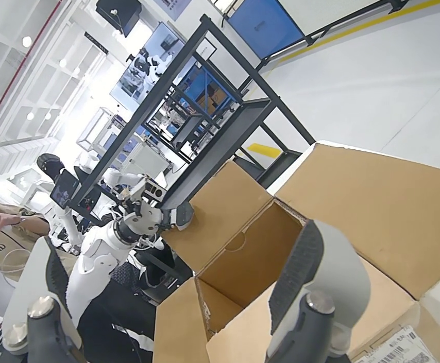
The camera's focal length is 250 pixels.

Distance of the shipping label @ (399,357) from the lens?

24.0 centimetres.

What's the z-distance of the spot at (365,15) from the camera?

276.3 centimetres.

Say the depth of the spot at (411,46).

189.3 centimetres.

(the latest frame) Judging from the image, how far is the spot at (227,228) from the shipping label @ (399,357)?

31.6 centimetres.

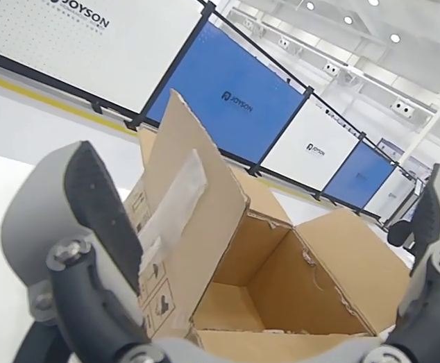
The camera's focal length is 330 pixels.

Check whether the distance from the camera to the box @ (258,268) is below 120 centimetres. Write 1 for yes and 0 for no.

1

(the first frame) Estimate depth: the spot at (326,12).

303.3 centimetres.

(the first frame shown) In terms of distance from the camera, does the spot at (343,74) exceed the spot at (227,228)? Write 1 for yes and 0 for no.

1

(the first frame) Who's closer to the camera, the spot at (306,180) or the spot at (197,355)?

The spot at (197,355).

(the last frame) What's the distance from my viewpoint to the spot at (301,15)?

681.6 centimetres.

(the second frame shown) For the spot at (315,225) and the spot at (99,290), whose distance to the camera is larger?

The spot at (315,225).

